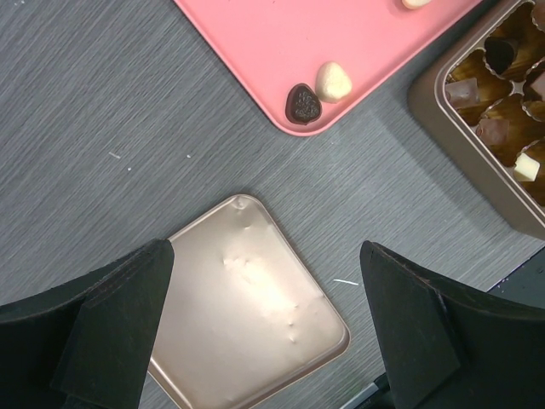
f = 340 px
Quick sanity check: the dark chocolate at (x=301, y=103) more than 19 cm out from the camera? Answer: yes
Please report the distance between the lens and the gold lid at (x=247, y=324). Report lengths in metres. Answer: approximately 0.325 m
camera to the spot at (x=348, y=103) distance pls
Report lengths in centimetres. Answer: approximately 28.5 cm
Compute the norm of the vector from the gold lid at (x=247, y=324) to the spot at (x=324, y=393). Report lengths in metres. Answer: approximately 0.110 m
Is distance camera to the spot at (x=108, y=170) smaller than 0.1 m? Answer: no
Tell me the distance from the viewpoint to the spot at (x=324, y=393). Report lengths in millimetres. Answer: approximately 339 mm
